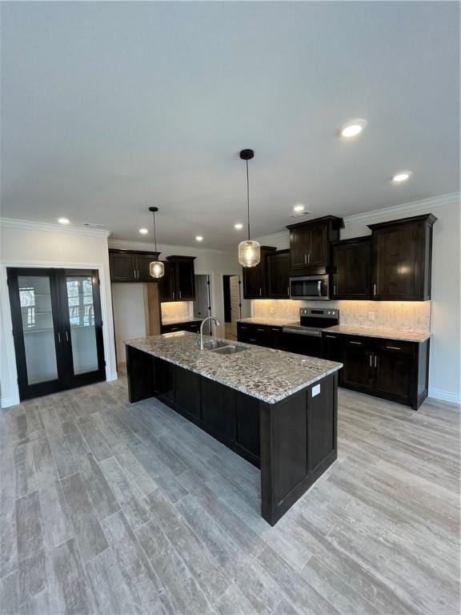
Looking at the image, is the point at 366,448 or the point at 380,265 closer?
the point at 366,448

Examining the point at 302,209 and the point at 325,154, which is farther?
the point at 302,209

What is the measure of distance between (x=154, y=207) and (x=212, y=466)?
10.4 ft

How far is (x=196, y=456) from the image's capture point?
2.52 meters

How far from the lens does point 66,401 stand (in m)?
3.91

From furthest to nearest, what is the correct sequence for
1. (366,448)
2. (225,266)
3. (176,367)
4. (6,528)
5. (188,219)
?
1. (225,266)
2. (188,219)
3. (176,367)
4. (366,448)
5. (6,528)

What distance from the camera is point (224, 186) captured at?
9.34 feet

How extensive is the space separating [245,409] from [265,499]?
0.70 m

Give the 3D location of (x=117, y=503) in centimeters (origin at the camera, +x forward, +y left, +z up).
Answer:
(201, 89, -154)

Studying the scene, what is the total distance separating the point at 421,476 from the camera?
2.21 meters

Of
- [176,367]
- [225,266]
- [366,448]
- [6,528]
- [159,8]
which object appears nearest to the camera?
[159,8]

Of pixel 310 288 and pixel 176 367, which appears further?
pixel 310 288

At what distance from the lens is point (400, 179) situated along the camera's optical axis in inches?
110

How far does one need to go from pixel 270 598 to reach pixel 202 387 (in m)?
1.71

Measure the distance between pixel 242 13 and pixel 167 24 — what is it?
32cm

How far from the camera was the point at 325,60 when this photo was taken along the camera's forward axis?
1.30 m

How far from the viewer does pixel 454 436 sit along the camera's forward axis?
8.98ft

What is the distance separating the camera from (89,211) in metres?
3.53

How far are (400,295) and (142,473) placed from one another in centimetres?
381

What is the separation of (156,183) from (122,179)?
1.11ft

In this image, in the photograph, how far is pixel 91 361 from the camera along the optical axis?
4652 mm

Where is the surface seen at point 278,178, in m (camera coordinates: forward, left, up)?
(2.70, -0.51, 1.36)

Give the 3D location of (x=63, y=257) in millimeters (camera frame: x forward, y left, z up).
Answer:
(4227, 2760, 827)
